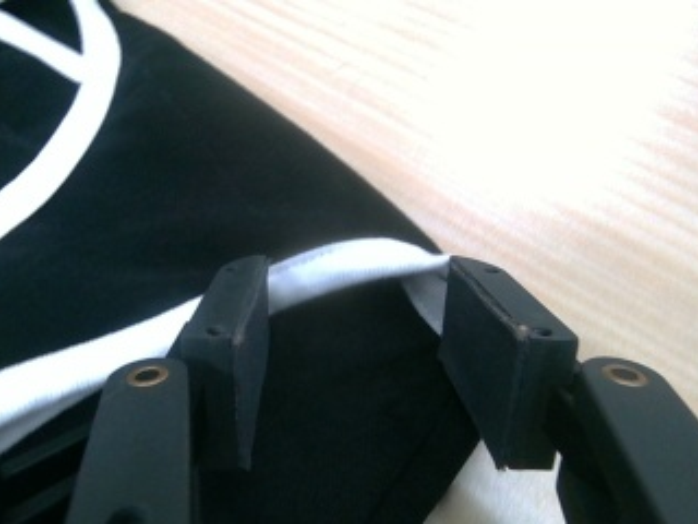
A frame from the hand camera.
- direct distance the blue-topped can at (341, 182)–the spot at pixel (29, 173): Blue-topped can not found
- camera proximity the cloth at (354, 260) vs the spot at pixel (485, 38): The cloth at (354, 260)
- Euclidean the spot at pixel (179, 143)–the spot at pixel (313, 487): 11.1 centimeters
